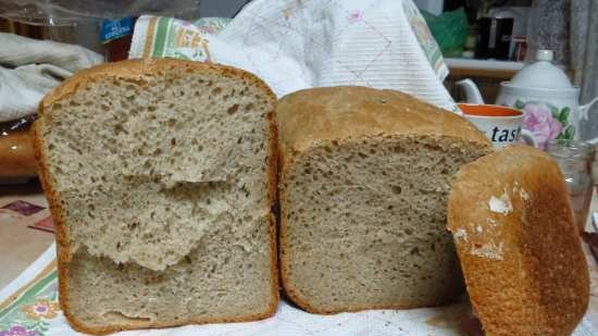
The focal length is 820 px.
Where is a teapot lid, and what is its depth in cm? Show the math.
Position in the image: (542, 74)
Opposite edges: (516, 73), (568, 77)
Size in the image = √((568 − 516)² + (77 − 73)²) = 52 px
True size ≈ 6.9 cm
Depth = focal length × true size ÷ size in the image = 820 × 6.9 ÷ 52 = 108.8 cm
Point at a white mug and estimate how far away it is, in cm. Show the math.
Position in the image: (498, 123)
Opposite edges: (458, 104), (537, 145)
Size in the image = √((537 − 458)² + (145 − 104)²) = 89 px
True size ≈ 10.8 cm
Depth = focal length × true size ÷ size in the image = 820 × 10.8 ÷ 89 = 99.5 cm
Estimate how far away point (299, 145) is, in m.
0.788
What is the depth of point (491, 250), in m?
0.728
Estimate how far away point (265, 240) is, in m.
0.823
